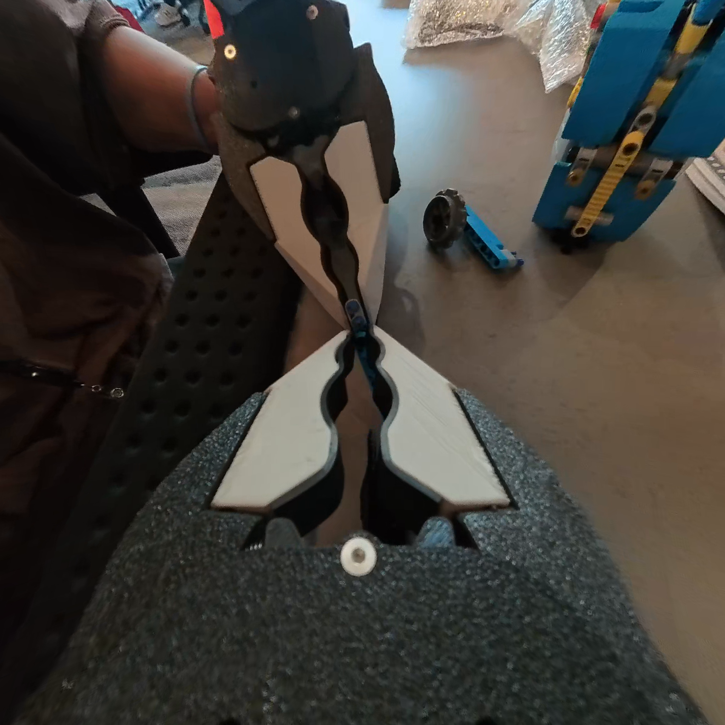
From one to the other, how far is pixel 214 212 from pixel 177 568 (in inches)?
11.19

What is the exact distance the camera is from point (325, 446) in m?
0.08

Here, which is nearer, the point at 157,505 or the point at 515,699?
the point at 515,699

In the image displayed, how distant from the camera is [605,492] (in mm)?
153

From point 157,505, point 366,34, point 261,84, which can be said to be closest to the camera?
point 157,505

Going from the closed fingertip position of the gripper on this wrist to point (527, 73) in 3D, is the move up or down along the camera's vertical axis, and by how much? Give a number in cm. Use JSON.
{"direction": "up", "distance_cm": 28.5}

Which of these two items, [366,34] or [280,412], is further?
[366,34]

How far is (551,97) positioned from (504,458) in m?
0.38

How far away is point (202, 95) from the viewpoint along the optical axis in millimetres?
268

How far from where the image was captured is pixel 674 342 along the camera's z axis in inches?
7.05

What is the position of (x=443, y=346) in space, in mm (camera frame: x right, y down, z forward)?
(54, -11, 202)

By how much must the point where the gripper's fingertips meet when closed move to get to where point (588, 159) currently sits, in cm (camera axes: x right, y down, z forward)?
(11.8, -9.0, 0.5)

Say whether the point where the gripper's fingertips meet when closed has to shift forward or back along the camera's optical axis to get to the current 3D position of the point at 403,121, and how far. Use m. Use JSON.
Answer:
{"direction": "forward", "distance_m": 0.163}

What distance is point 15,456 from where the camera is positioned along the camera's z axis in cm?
21.9

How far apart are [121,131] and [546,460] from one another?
18.53 inches

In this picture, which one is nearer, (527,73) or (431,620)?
(431,620)

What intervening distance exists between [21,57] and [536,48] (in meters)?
0.46

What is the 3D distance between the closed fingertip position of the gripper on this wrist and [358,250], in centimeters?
4.3

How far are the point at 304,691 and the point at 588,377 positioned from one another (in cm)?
20.1

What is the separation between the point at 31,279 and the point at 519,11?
21.46 inches

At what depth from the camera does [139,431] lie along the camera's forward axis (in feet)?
0.60

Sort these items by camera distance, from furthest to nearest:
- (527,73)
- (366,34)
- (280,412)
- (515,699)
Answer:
(366,34) → (527,73) → (280,412) → (515,699)

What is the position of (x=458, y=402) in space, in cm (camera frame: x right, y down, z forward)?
(2.9, 1.2, 9.0)

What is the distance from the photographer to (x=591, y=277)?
20.6cm

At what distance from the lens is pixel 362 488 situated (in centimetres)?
17.2

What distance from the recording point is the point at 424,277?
22.8 cm

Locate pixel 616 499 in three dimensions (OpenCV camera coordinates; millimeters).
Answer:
(126, 68, 151)
